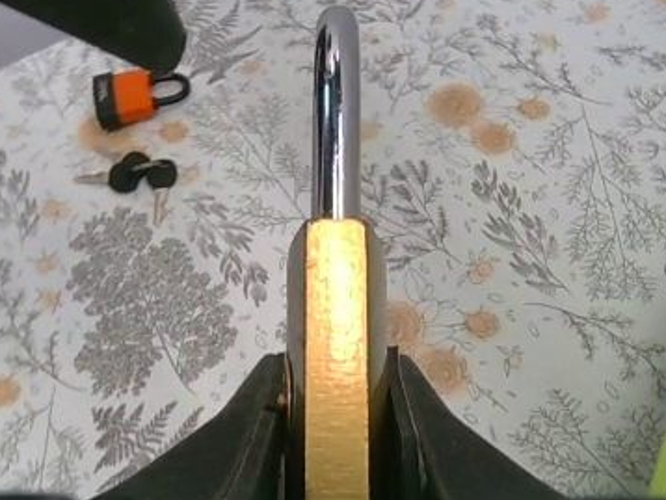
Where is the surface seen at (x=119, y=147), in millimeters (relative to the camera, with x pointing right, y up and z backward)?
(-160, 77, -557)

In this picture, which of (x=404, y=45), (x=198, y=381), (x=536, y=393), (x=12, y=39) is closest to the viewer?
(x=536, y=393)

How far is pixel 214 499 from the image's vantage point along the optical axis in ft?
0.25

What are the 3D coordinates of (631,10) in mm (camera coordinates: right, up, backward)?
(227, 182, -556)

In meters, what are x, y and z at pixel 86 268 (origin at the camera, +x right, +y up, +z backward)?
(-0.169, -0.013, -0.504)

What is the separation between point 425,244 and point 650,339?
14.8cm

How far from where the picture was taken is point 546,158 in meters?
0.50

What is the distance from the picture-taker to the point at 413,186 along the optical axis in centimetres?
50.0

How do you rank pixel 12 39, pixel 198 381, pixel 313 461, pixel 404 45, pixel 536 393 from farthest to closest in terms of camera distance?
pixel 12 39 > pixel 404 45 > pixel 198 381 > pixel 536 393 > pixel 313 461

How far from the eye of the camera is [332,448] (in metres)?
0.10

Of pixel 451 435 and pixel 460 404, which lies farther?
pixel 460 404

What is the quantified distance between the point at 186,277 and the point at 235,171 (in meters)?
0.09

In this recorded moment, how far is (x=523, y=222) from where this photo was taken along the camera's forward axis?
47.3 cm

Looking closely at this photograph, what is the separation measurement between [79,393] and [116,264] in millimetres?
92

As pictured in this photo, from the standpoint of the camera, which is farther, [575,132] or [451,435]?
[575,132]

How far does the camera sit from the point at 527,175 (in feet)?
1.61

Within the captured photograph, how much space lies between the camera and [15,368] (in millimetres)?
472

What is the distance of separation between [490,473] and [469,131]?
0.45 metres

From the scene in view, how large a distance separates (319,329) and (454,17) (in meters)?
0.53

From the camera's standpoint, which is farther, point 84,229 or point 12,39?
point 12,39

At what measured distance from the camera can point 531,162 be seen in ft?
1.63

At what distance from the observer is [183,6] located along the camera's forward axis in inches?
24.78

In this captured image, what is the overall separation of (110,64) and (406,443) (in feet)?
1.86
